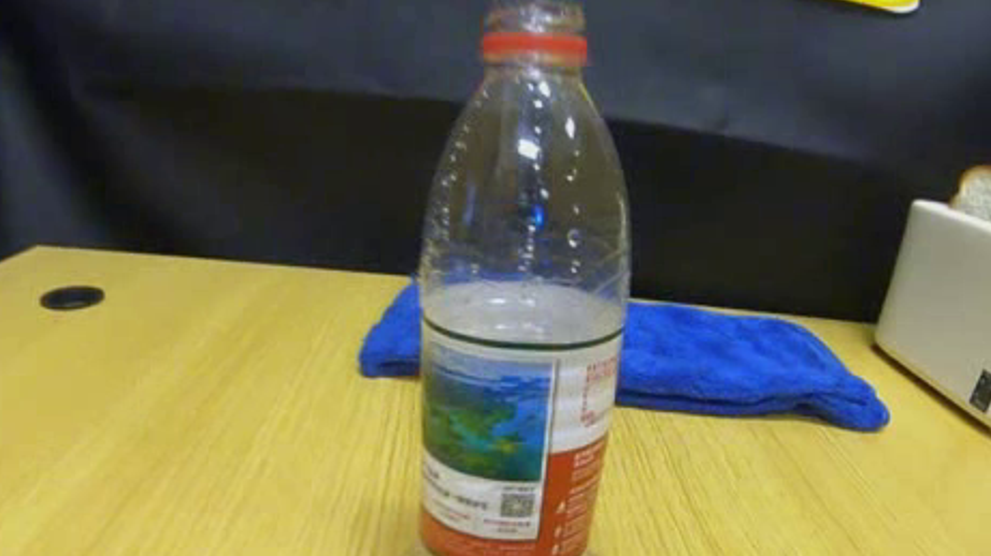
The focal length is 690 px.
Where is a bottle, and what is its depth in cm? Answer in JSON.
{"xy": [527, 202], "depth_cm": 16.3}
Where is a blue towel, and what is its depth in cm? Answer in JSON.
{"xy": [716, 363], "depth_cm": 41.3}
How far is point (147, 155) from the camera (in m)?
0.555
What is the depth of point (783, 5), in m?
0.470
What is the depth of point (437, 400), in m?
0.186
